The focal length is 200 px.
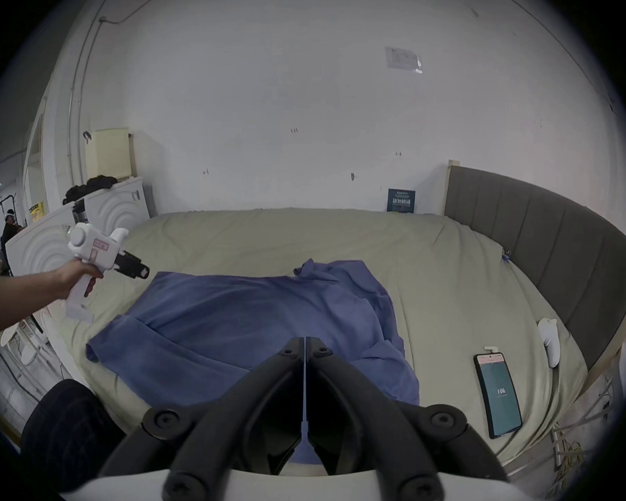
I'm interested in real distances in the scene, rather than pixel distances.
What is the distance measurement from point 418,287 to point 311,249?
337mm

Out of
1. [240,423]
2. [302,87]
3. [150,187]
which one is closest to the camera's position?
[240,423]

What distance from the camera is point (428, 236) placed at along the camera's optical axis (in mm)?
694

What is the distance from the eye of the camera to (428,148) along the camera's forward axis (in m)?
0.97

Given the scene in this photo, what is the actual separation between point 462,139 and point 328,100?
0.86 metres

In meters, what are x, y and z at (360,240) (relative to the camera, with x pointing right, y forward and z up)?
(0.167, 0.682, 0.037)

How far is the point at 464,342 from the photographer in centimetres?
28.2

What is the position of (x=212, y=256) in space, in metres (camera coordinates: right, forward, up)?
(-0.328, 0.589, -0.019)

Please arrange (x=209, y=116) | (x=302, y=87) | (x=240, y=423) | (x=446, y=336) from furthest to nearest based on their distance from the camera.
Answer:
(x=209, y=116), (x=302, y=87), (x=446, y=336), (x=240, y=423)

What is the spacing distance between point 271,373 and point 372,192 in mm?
1214

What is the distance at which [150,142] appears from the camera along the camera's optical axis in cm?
110.0

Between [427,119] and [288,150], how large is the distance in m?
0.88

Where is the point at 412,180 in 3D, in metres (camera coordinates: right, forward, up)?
(0.611, 1.077, 0.434)

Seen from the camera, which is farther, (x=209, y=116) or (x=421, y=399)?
(x=209, y=116)

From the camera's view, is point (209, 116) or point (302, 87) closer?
point (302, 87)

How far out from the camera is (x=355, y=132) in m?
1.00

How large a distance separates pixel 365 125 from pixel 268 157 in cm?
61.4

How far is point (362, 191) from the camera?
115.4 cm

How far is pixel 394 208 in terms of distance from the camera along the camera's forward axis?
3.832 feet

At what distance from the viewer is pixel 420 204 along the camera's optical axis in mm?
1129

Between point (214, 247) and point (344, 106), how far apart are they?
102.2 cm

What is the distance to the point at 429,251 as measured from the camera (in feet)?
1.93
